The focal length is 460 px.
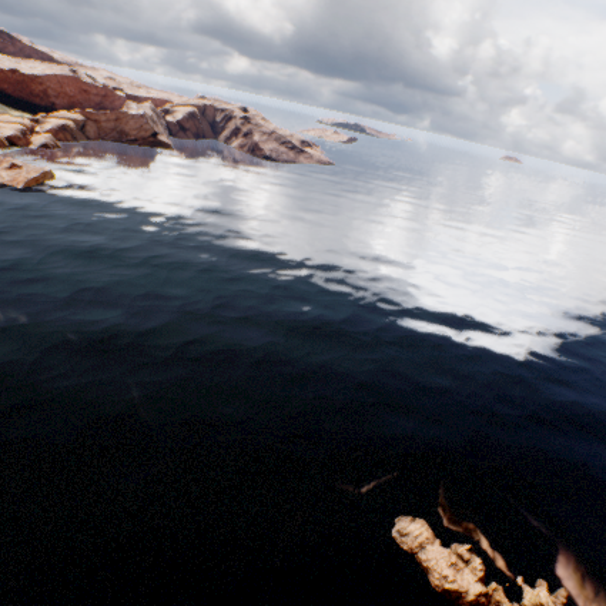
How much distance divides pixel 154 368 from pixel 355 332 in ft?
67.5

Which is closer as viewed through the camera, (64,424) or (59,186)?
(64,424)

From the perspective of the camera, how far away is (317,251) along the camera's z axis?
69.0 meters

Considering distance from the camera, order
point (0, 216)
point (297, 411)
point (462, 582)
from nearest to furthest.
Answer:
1. point (462, 582)
2. point (297, 411)
3. point (0, 216)

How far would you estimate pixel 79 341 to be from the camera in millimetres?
37591

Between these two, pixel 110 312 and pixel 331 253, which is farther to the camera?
pixel 331 253

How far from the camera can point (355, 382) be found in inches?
1526

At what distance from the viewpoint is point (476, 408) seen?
3824 centimetres

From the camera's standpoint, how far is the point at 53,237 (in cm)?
5628

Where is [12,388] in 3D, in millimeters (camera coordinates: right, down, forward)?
(-19593, 5877, 31328)

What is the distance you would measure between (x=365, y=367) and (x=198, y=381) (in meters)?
15.1

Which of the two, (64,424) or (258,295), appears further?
(258,295)

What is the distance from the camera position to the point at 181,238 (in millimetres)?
63664

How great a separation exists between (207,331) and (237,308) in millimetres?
5969

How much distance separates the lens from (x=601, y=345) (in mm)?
55437

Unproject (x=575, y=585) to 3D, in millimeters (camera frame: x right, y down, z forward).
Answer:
(15369, 15914, 23834)

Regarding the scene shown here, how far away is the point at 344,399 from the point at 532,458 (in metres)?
15.1

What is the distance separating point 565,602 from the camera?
22435 mm

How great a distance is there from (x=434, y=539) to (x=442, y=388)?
17.3 metres

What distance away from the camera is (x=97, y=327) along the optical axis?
39918 millimetres

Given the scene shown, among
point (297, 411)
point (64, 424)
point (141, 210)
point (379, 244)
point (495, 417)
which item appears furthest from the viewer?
point (379, 244)

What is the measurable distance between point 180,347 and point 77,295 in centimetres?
1281

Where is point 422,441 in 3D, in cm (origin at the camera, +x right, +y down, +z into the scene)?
(900, 1039, 3303)
